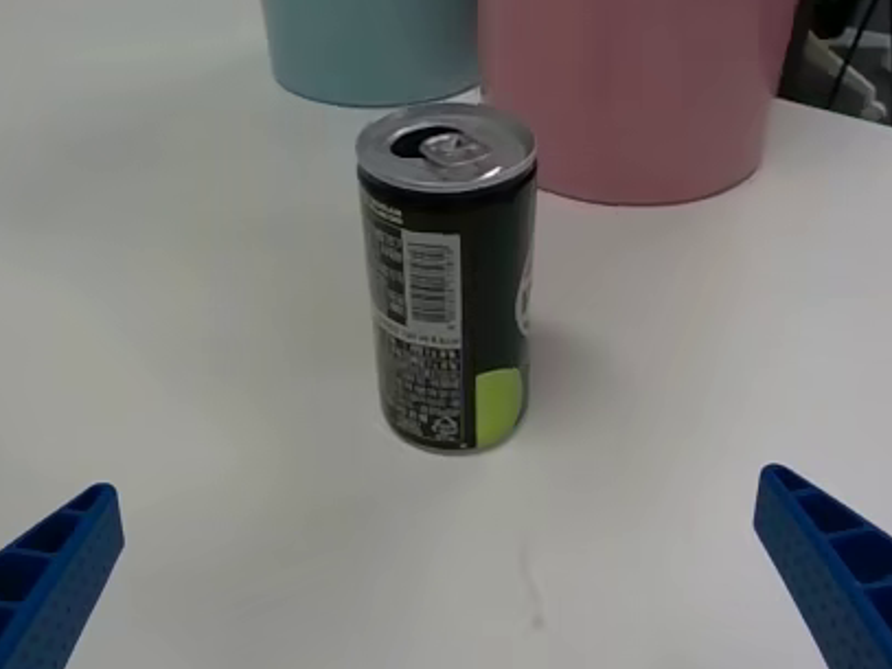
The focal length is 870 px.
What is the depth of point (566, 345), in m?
0.33
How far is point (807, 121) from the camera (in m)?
0.47
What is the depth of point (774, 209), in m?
0.40
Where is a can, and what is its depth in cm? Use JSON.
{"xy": [448, 218], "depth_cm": 23.2}
